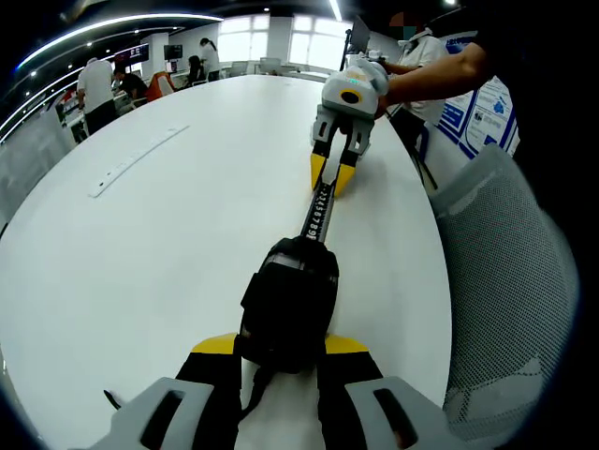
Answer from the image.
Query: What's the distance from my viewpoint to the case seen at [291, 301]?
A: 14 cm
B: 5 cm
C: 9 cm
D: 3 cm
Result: C
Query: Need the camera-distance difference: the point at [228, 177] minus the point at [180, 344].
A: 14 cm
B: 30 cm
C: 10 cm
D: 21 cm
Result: A
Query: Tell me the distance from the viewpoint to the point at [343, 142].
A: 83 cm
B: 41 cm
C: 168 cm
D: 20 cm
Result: B
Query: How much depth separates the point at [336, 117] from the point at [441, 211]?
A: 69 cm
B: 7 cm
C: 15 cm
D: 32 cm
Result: B
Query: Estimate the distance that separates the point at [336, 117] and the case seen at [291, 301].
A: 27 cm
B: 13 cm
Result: A
